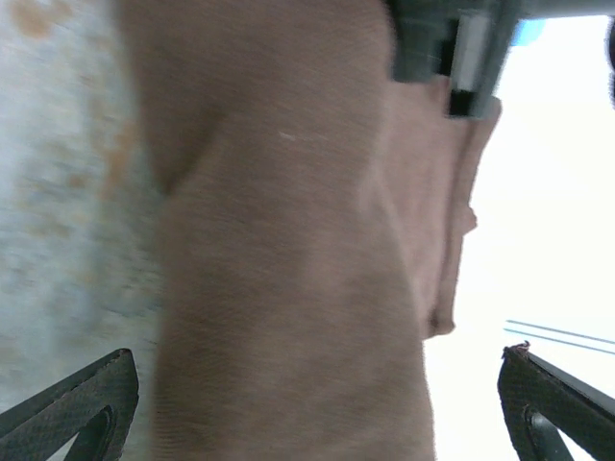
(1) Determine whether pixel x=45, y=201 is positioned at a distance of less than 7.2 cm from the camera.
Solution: No.
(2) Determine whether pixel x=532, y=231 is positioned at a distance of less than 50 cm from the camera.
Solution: No.
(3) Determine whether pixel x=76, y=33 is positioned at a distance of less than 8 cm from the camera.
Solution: No.
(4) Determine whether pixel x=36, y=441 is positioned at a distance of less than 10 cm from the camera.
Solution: Yes.
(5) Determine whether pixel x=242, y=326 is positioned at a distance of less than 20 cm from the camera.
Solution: Yes.
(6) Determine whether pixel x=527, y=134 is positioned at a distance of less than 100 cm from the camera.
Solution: Yes.
